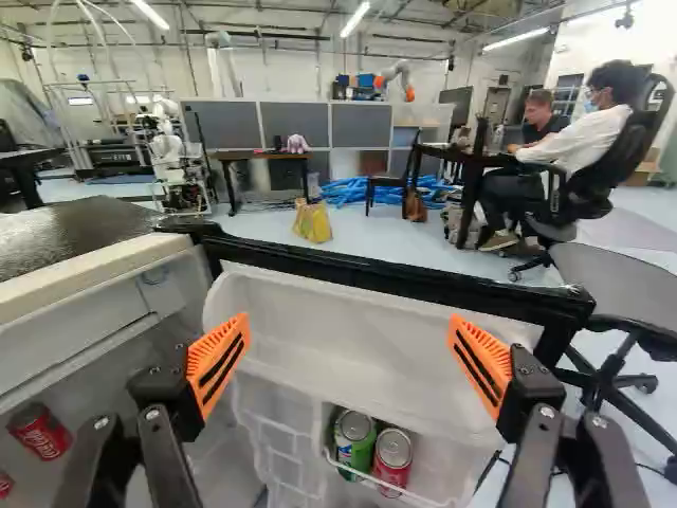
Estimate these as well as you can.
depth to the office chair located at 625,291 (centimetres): 69.4
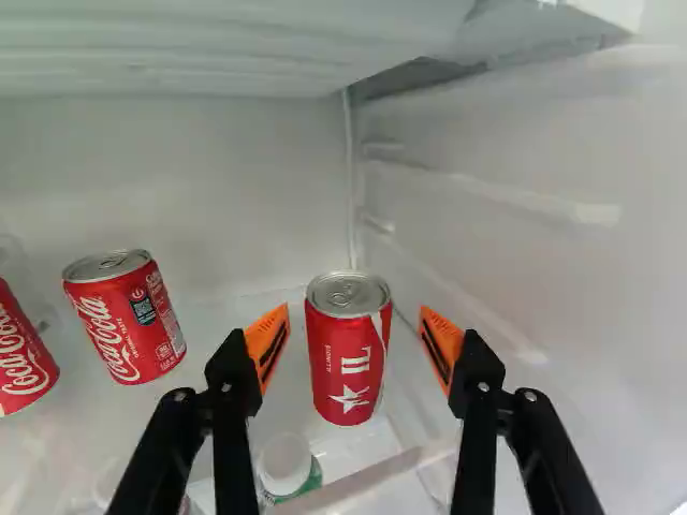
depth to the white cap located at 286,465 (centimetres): 19.3
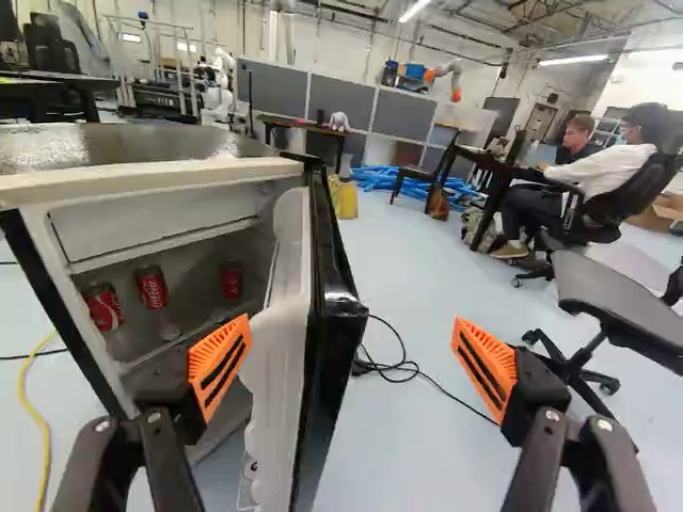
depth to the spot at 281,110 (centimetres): 309.5
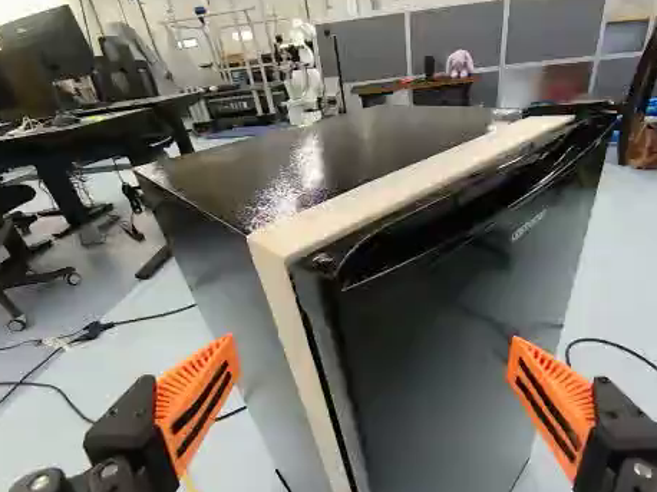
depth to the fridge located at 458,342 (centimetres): 29.7
